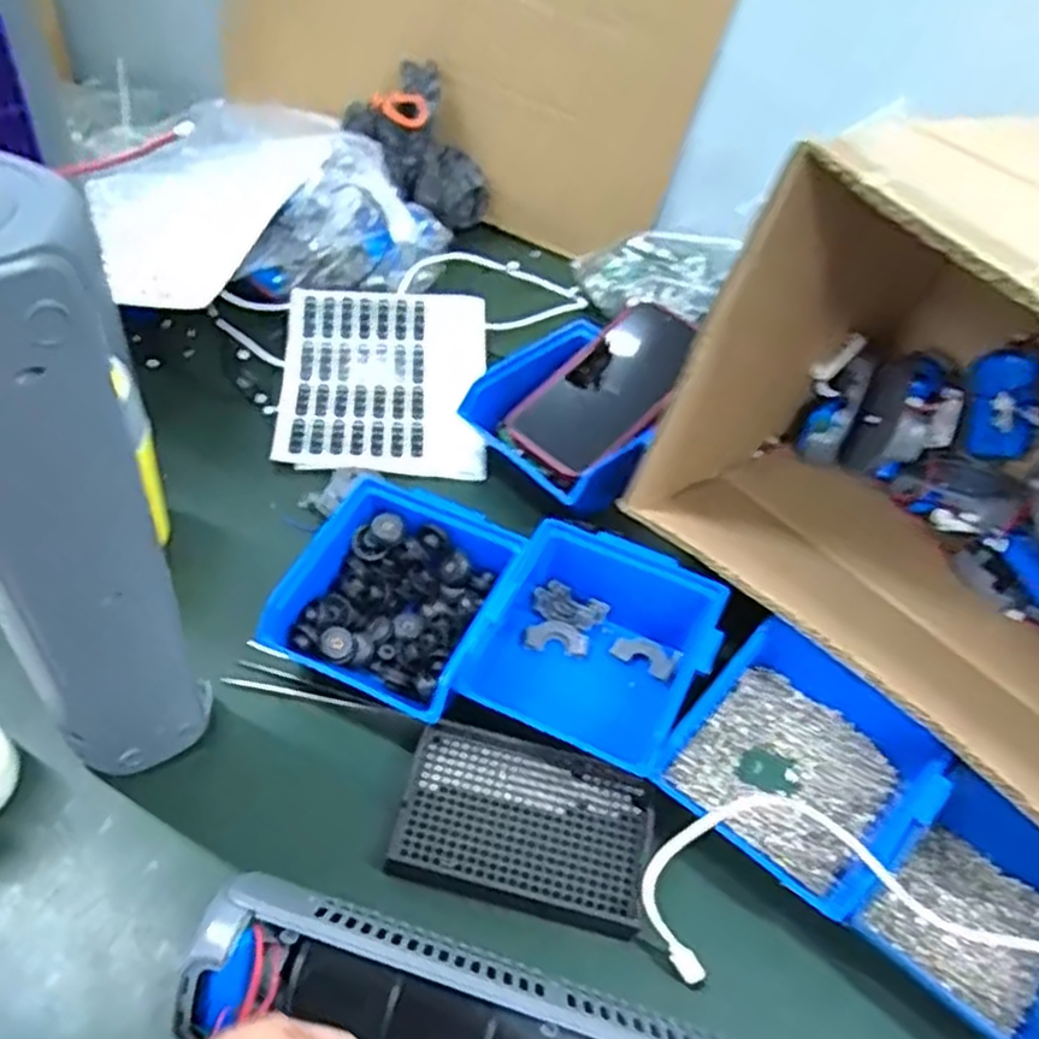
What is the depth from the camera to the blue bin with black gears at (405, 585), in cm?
52.9
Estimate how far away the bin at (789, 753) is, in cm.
47.2
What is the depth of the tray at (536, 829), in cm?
47.4
